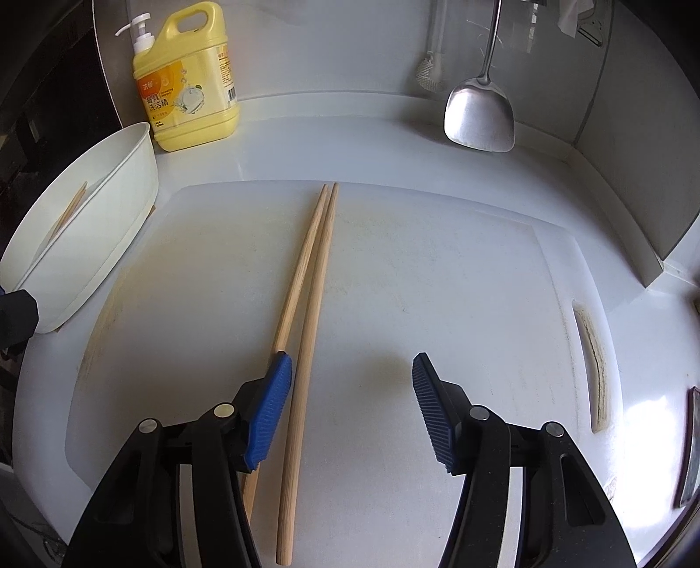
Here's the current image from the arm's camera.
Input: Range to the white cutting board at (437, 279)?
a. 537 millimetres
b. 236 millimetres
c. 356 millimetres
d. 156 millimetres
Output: d
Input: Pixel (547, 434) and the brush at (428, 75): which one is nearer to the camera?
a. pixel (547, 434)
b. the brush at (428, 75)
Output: a
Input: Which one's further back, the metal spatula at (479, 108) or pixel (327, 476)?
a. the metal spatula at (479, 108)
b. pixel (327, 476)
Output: a
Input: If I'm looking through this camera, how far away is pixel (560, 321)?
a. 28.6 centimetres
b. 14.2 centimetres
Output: b
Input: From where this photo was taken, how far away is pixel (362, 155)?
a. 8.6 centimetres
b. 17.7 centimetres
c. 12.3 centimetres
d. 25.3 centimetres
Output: d
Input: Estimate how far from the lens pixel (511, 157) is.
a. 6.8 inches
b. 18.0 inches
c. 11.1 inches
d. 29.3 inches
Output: c
